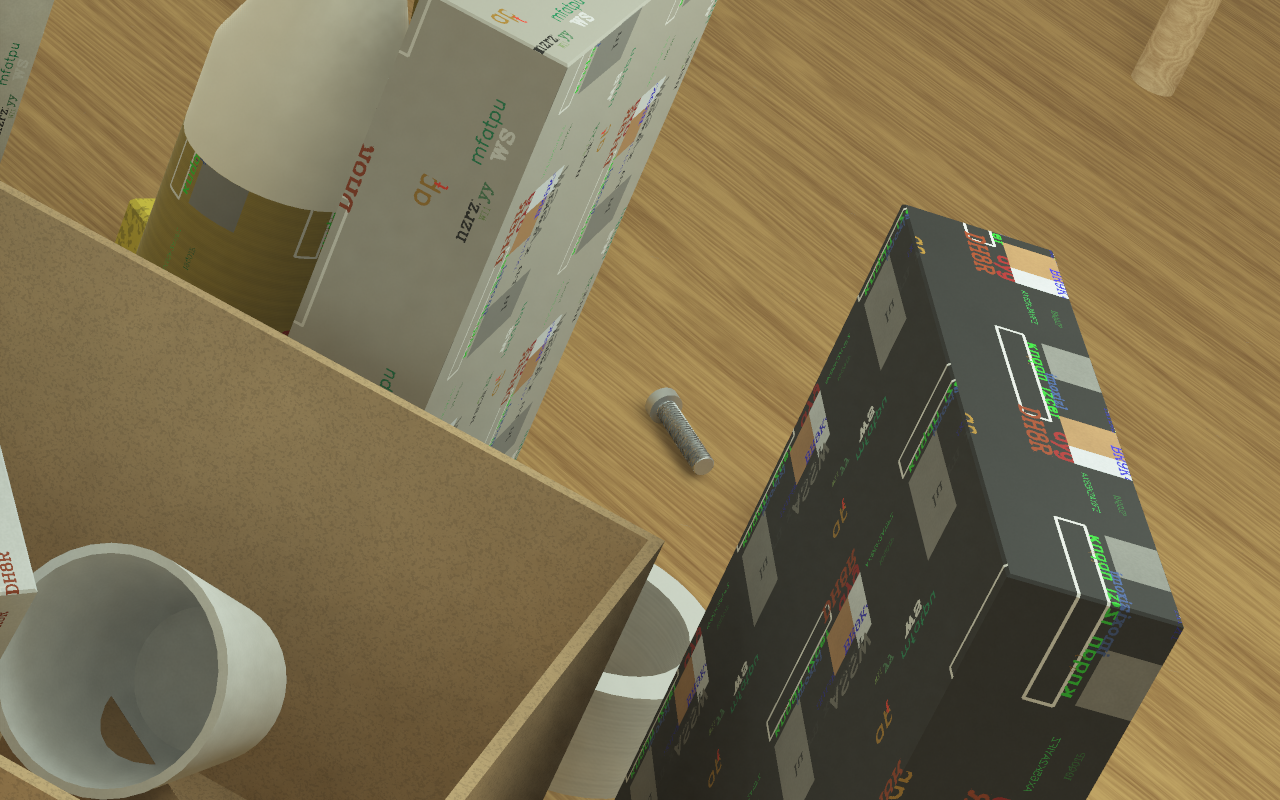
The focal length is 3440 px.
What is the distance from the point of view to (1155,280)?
1.843 m

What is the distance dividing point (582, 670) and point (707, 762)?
58 mm

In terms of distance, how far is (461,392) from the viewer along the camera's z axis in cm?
117.8

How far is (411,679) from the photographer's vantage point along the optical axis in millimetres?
1140

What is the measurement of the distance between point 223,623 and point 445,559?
12.7 centimetres

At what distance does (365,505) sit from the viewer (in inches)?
44.12

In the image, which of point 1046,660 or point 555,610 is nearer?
point 1046,660

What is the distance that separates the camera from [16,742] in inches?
39.85

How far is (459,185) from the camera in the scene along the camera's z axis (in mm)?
1098

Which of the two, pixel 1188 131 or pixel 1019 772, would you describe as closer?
pixel 1019 772

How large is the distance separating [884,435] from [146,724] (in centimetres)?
25.7

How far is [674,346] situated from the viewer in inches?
62.05

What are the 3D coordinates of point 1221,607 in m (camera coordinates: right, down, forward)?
(0.264, 0.094, 1.566)

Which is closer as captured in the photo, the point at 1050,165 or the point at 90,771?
the point at 90,771

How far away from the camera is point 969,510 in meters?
0.930

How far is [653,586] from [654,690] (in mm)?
69

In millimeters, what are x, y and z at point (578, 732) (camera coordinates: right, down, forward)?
(-22, 120, 1243)
